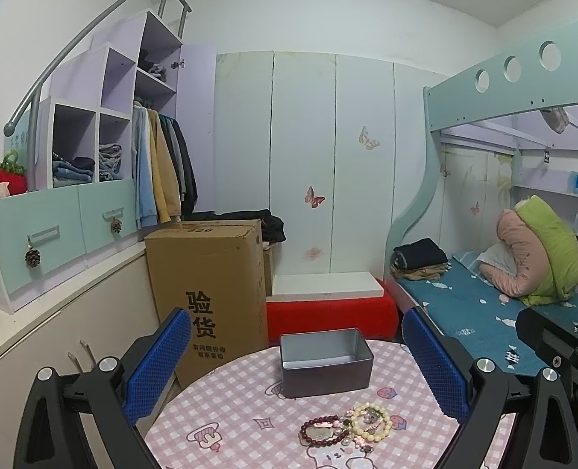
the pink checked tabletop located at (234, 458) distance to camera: 0.250 m
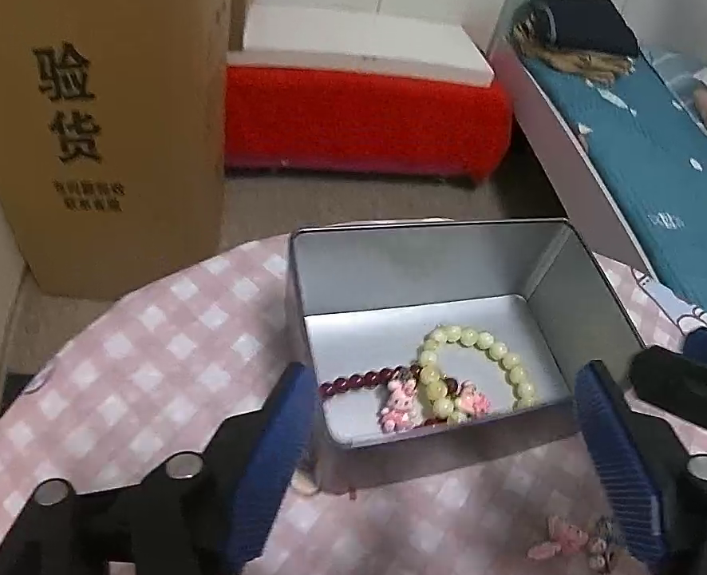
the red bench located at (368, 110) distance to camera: 1.174 m
